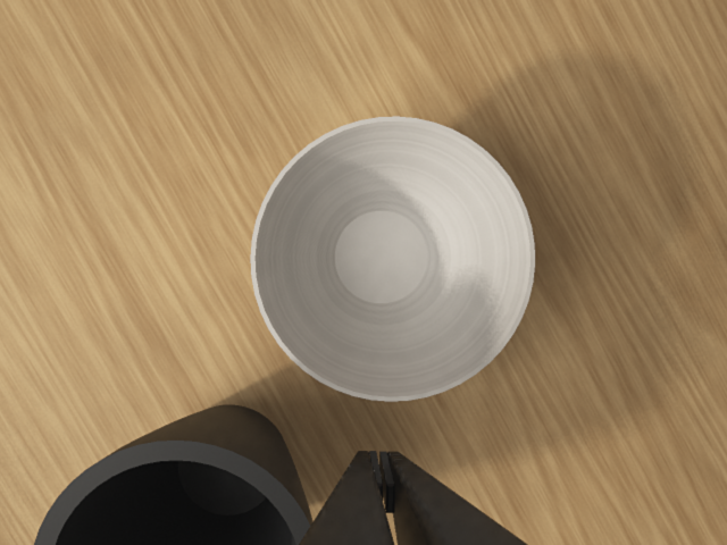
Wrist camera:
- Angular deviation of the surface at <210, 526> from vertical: 12 deg
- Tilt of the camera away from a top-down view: 5 deg
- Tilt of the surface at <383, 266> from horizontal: 0 deg
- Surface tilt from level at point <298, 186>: 59 deg
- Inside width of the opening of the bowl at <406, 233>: 3.2 inches
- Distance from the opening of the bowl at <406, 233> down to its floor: 1.5 inches
